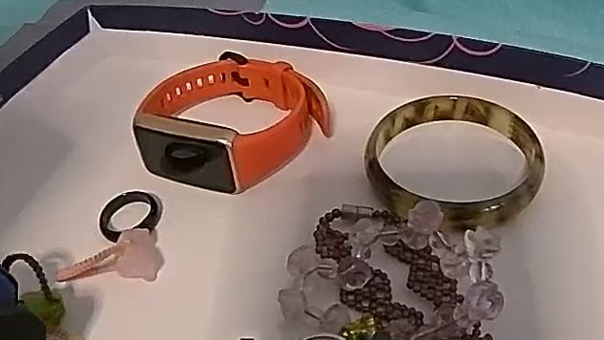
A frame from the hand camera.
Want the orange smartwatch at (208, 157) closer to the image centre? Push it from which side, right or left?
A. right B. left
B

Would pulling the orange smartwatch at (208, 157) to the right bring it closer to the centre of the photo?
A. no B. yes
B

